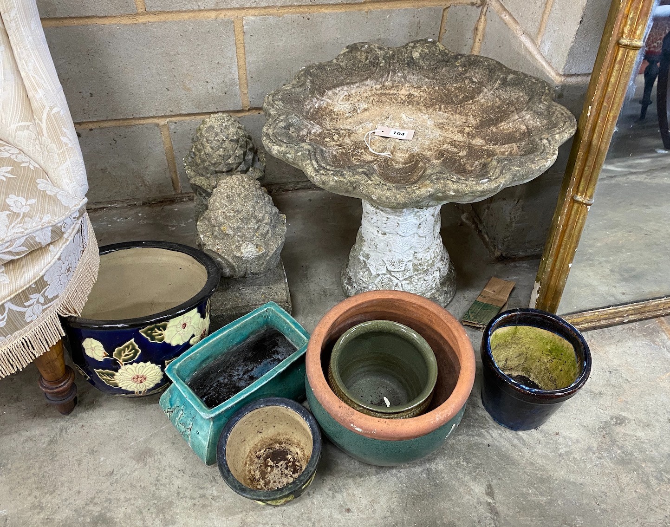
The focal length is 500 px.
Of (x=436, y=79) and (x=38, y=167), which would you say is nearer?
(x=38, y=167)

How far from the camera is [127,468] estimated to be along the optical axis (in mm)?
1310

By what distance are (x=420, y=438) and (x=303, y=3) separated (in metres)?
1.45

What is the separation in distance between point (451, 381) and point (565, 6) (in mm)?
1096

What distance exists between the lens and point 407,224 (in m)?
1.50

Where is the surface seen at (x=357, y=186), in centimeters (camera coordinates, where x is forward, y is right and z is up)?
(115, 5, 17)

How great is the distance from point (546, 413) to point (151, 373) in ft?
3.45

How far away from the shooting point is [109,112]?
1.85m

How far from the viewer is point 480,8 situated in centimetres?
187

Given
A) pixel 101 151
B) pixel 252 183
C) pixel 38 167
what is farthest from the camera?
pixel 101 151

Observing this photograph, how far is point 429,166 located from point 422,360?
492 millimetres

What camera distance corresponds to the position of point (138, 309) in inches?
60.4

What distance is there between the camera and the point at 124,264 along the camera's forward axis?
4.92ft

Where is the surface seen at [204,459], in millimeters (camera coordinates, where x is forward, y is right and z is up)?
(1259, -325, -490)

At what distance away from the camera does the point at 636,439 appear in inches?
54.7

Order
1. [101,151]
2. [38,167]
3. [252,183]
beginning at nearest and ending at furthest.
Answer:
[38,167] < [252,183] < [101,151]

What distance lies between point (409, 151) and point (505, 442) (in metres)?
0.84

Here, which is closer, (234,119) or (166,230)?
(234,119)

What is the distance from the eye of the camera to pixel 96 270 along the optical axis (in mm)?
1338

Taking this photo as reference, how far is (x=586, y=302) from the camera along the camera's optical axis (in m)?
1.59

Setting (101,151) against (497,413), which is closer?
(497,413)

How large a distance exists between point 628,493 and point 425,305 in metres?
0.69

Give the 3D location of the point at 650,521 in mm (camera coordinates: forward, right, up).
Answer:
(1222, 763, -624)
